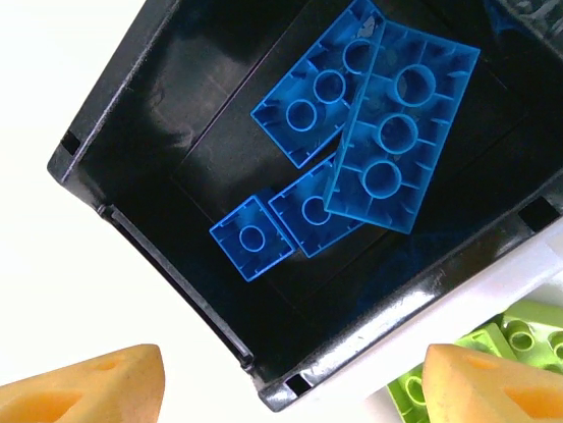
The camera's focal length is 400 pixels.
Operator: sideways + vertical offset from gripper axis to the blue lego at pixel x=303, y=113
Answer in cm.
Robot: Correction is 0.5 centimetres to the right and 3.7 centimetres up.
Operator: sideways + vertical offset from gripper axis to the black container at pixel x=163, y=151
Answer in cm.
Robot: Correction is 6.0 centimetres to the left and 1.7 centimetres up.
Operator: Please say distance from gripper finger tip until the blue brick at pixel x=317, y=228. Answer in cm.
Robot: Approximately 8.8 centimetres.
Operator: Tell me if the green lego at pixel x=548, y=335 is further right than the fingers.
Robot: Yes
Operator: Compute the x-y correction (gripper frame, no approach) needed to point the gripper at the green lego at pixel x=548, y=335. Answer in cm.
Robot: The sideways and vertical offset from the gripper's axis to the green lego at pixel x=548, y=335 is 10.2 centimetres to the right and 4.1 centimetres down.
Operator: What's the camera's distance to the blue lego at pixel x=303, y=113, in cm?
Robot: 16.6 centimetres.
